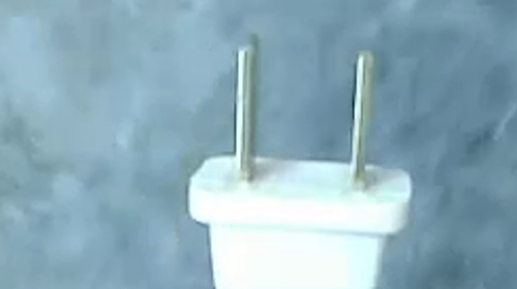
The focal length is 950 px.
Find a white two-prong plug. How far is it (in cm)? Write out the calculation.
Location: (302, 228)
Endpoints: (209, 225), (377, 283)
Size in pixels = sqrt((377 - 209)^2 + (283 - 225)^2) = 178 px
True size: about 2.2 cm
Depth = focal length * true size / size in pixels = 950 * 2.2 / 178 = 11.7 cm
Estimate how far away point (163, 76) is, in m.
0.15
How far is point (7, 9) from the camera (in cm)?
14.7
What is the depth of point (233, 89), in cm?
15.0
